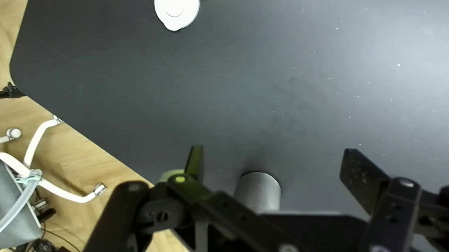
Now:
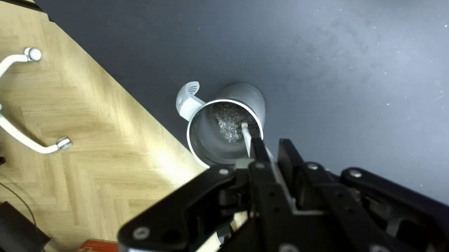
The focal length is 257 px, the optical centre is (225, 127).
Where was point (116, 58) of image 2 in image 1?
[112, 140]
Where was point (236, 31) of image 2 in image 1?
[206, 103]
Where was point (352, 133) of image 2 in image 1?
[332, 175]
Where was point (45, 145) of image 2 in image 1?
[85, 193]
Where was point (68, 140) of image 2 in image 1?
[103, 186]
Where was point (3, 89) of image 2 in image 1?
[43, 150]
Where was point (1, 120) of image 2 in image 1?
[44, 183]
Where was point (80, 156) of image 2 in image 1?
hidden
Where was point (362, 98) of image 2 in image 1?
[334, 143]
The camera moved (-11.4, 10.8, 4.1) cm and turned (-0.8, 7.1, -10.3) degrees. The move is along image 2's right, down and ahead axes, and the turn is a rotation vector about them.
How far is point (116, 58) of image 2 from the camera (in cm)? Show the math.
Same point in image 1: (112, 140)
Lens distortion: small
Corrected for the turn = (112, 140) rotated by (0.8, -7.1, 10.3) degrees = (72, 112)
Disparity in y = 112 - 58 = 54 px
Pixels from centre = 112 - 127 = -15 px
Depth = (focal length * move down - pixels from centre * move ahead) / disparity = (257 * 10.8 - (-15) * 4.1) / 54 = (2775.6 - (-61.5)) / 54 = 2837.1 / 54 = 52.5 cm
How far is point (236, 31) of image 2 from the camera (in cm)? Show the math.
Same point in image 1: (206, 103)
Lens distortion: small
Corrected for the turn = (206, 103) rotated by (0.8, -7.1, 10.3) degrees = (179, 93)
Disparity in y = 93 - 31 = 62 px
Pixels from centre = 93 - 127 = -34 px
Depth = (focal length * move down - pixels from centre * move ahead) / disparity = (257 * 10.8 - (-34) * 4.1) / 62 = (2775.6 - (-139.4)) / 62 = 2915 / 62 = 47.0 cm
